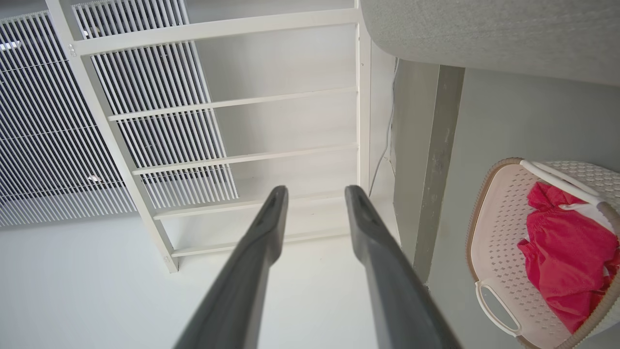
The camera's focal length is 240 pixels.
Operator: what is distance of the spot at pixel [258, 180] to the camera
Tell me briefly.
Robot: 1.115 m, roughly.
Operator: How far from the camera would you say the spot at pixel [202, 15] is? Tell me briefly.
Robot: Around 0.801 m.
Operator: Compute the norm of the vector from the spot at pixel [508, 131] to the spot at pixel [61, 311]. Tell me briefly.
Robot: I get 1.800 m.
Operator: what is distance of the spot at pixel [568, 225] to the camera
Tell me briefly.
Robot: Around 0.352 m.
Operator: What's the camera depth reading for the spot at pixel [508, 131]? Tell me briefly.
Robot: Estimated at 0.509 m.
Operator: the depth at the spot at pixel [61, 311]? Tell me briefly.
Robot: 1.018 m, roughly.
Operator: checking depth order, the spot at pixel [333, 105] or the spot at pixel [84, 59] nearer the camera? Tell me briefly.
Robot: The spot at pixel [84, 59] is the nearer one.
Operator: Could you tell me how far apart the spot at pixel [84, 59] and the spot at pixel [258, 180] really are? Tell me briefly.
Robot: Approximately 0.714 m.
